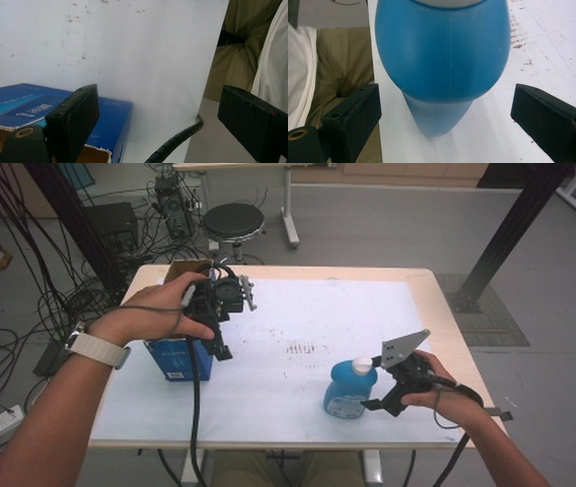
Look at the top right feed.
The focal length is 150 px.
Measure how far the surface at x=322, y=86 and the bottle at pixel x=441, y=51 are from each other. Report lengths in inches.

13 in.

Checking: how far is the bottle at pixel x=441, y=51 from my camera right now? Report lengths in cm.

4 cm.

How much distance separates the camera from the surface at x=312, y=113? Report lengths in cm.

27 cm.

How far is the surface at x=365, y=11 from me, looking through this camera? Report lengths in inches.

45 in.

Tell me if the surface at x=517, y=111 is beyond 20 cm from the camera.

No.

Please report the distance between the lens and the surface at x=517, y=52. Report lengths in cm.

24 cm.

